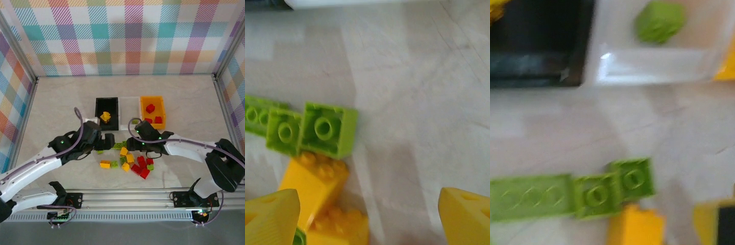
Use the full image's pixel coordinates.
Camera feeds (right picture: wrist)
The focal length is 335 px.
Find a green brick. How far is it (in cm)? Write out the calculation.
Location: (658, 20)
Opposite edges: (635, 18), (681, 27)
Size in the image = sqrt((681 - 635)^2 + (27 - 18)^2) = 47 px
Real size ≈ 4.2 cm
Depth = focal length * real size / size in the image = 335 * 4.2 / 47 = 29.9 cm
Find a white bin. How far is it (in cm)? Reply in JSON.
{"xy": [657, 69], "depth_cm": 26.8}
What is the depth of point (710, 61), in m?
0.278
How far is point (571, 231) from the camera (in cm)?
26.1
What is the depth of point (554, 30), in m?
0.273
